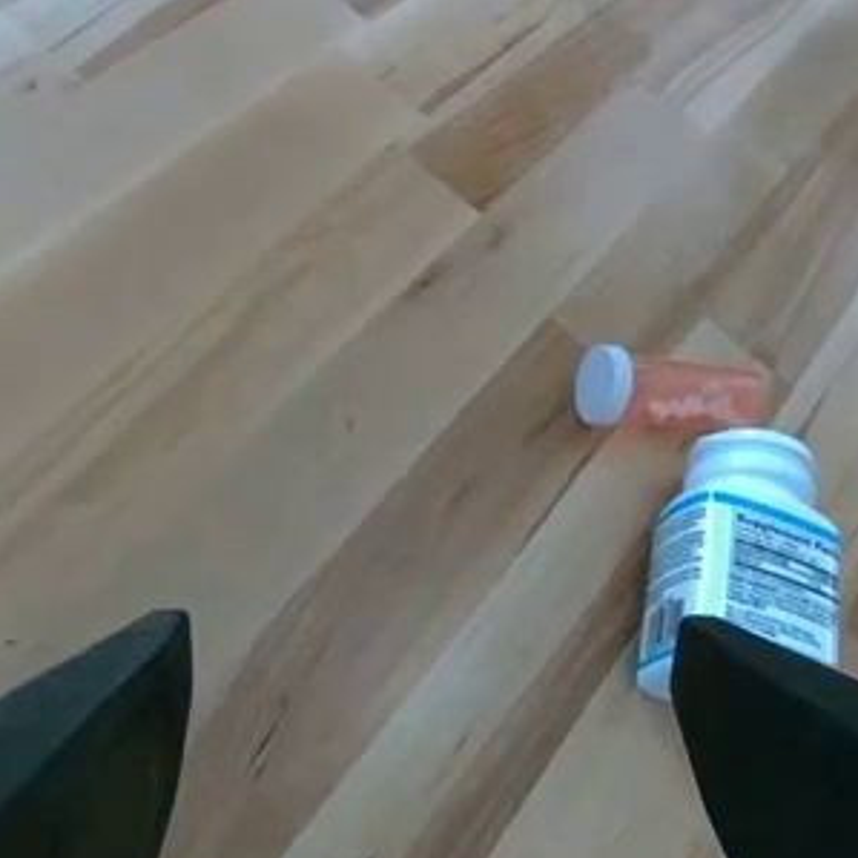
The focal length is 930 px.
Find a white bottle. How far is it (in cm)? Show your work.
Position in the image: (747, 546)
Edge pixels: (652, 563), (839, 563)
Apparent size = 839 - 652 = 187 px
Actual size ≈ 5.3 cm
Depth = focal length * actual size / apparent size = 930 * 5.3 / 187 = 26.4 cm
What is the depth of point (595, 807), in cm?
26.4
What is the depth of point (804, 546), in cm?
27.2
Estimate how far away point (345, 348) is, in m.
0.308
